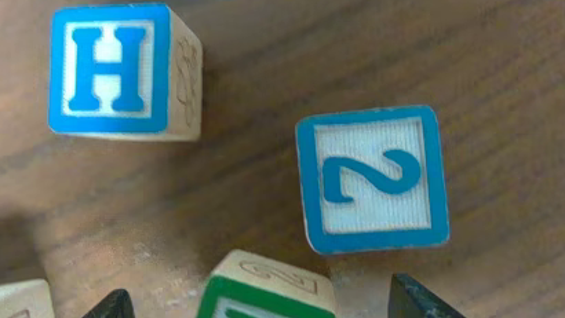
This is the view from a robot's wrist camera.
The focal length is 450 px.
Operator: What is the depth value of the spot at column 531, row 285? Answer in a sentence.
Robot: The spot at column 531, row 285 lies at roughly 12.5 centimeters from the camera.
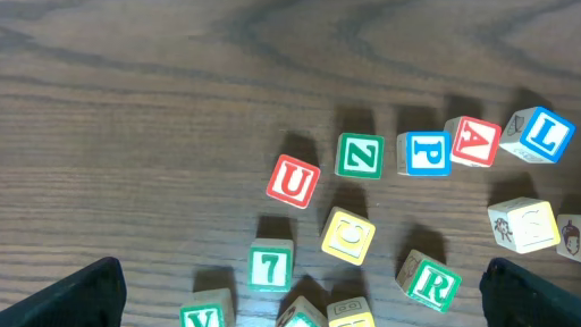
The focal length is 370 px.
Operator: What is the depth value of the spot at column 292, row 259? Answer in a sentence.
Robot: The spot at column 292, row 259 lies at roughly 26.0 centimeters from the camera.
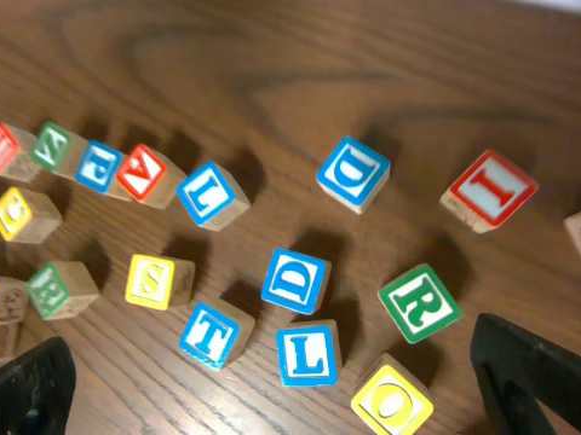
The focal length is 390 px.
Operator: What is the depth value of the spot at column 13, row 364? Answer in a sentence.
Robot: The spot at column 13, row 364 lies at roughly 7.3 centimeters from the camera.
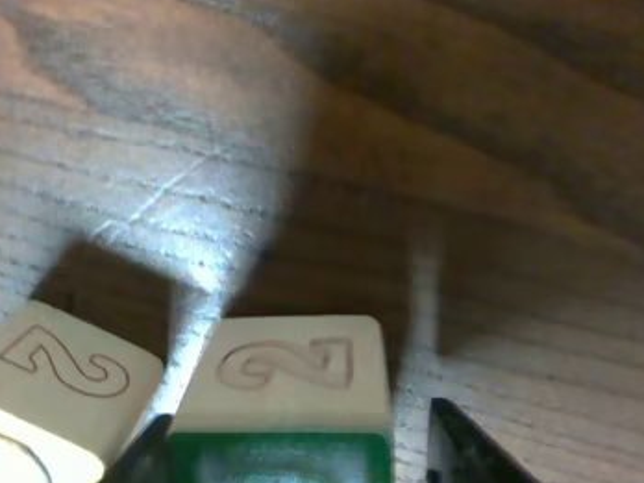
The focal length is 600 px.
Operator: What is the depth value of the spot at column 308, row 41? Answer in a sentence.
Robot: The spot at column 308, row 41 lies at roughly 9.6 centimeters from the camera.
